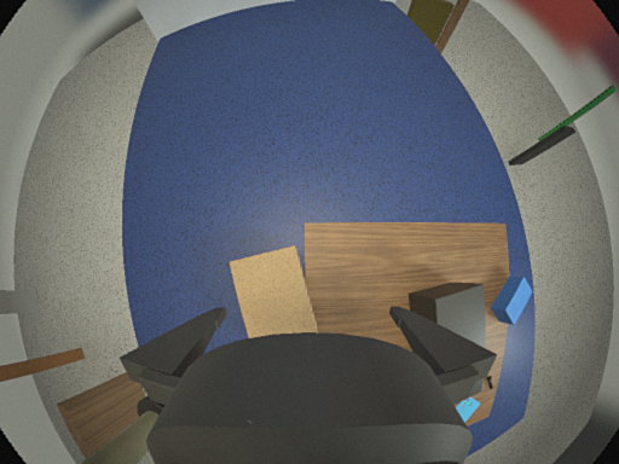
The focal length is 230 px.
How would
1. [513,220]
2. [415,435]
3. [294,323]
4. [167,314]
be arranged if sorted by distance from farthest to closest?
[513,220] > [167,314] > [294,323] > [415,435]

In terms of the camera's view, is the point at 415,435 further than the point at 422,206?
No

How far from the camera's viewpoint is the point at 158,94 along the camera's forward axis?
13.35 inches

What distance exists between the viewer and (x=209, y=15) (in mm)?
379

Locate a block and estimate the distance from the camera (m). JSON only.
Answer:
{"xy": [512, 300], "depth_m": 0.234}

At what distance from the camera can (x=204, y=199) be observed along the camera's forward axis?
29.9cm

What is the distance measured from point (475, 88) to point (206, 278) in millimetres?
2547

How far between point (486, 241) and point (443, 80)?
0.333 m

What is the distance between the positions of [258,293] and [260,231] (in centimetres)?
8.6

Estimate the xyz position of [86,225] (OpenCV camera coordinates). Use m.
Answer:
(-1.886, -0.056, 1.267)

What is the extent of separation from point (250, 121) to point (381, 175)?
21.5 centimetres

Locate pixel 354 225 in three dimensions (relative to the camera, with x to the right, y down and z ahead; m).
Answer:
(0.059, -0.009, 0.291)

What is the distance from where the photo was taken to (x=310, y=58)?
0.345 meters

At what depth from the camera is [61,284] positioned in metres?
1.179

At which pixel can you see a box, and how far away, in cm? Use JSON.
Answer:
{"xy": [273, 294], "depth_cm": 23.9}

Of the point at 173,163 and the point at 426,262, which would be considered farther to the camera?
the point at 173,163

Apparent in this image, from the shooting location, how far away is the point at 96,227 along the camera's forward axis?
1263mm

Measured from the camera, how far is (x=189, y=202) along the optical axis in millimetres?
299

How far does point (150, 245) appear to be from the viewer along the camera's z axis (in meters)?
0.289
